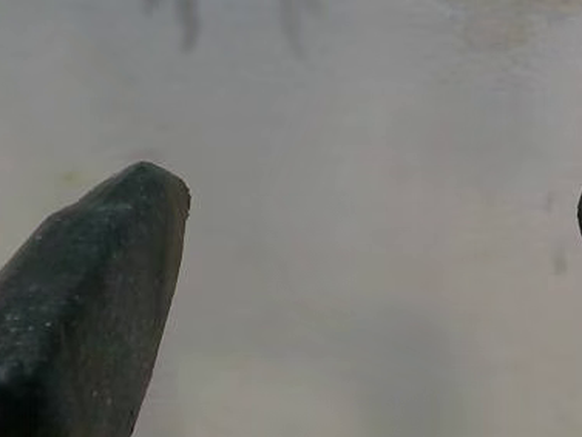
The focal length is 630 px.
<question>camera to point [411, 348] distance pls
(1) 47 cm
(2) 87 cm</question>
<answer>1</answer>
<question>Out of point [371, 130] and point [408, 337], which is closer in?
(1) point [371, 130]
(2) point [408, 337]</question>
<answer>1</answer>
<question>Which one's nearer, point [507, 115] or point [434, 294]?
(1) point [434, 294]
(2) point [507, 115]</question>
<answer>2</answer>
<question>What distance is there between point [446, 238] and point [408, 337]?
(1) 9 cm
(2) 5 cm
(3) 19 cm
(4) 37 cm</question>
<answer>1</answer>
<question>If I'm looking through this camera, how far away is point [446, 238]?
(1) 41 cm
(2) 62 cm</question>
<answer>1</answer>
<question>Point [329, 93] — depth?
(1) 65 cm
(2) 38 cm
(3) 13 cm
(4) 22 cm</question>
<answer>2</answer>
